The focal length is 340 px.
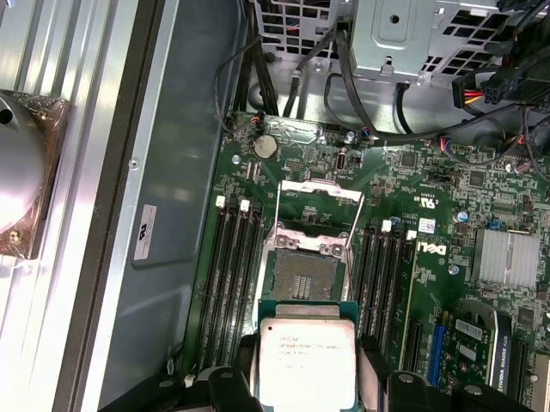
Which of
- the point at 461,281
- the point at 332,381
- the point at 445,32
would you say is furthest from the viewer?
the point at 461,281

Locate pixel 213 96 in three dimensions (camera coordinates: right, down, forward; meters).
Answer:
(-0.047, -0.091, 0.265)

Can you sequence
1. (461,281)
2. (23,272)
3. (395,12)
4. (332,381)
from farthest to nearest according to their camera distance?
(23,272)
(461,281)
(395,12)
(332,381)

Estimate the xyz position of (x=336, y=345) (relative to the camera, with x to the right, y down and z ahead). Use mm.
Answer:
(27, 57, 146)

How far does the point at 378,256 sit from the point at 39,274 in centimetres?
31.5

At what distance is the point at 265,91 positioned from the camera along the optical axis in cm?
31.4

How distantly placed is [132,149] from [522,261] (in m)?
0.29

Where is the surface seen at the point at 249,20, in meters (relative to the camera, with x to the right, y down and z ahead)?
(-0.020, -0.160, 0.280)

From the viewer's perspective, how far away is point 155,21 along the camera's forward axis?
0.15 metres

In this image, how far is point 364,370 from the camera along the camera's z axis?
13.1cm

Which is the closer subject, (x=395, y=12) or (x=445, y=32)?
(x=395, y=12)

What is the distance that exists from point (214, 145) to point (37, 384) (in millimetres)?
277

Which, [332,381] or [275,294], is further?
[275,294]

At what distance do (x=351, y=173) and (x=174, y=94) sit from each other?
166 millimetres

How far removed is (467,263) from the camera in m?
0.28

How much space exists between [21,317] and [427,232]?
37.9cm

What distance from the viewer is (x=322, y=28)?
26.8 cm

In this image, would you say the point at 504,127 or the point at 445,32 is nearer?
the point at 445,32

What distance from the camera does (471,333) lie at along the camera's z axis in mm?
228

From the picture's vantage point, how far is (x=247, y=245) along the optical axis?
0.29 m

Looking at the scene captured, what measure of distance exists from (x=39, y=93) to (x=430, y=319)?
0.42m

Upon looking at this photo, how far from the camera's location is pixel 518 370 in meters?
0.26

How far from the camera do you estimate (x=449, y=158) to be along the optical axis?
0.29 m
